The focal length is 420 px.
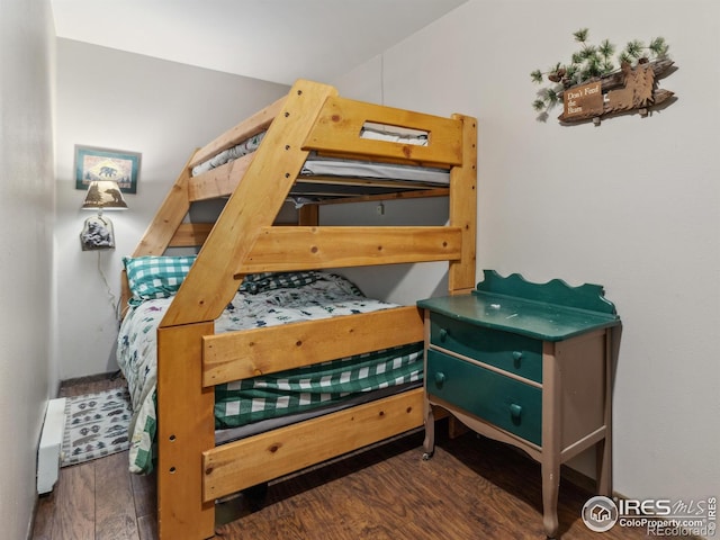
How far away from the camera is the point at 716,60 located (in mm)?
1354

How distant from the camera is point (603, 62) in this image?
164 cm

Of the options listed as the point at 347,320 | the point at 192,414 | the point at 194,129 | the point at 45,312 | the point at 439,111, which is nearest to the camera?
the point at 192,414

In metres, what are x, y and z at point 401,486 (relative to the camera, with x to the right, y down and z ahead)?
(0.17, 0.92, 1.77)

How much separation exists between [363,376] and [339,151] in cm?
95

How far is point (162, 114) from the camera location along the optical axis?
3162 mm

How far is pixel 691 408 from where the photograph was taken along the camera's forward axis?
1465mm

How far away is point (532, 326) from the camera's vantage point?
1501 mm

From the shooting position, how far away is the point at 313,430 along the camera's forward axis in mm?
1658

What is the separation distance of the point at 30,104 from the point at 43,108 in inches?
18.3

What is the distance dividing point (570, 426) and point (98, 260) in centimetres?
311

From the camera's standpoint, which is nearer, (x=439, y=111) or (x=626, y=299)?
(x=626, y=299)

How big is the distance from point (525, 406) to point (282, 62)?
2877mm

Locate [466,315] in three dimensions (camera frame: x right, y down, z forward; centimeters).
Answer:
(43, 18, 169)

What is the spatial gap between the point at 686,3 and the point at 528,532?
1.91 m

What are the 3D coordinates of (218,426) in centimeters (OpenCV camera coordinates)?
(-51, 57, 151)

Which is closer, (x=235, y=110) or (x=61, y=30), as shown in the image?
(x=61, y=30)

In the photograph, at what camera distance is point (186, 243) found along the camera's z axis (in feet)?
10.9

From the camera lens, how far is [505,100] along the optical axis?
2.06 meters

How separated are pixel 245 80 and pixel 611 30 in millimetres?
2759

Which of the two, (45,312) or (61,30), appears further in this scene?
(61,30)

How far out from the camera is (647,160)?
155cm

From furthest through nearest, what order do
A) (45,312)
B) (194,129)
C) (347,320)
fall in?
(194,129) → (45,312) → (347,320)
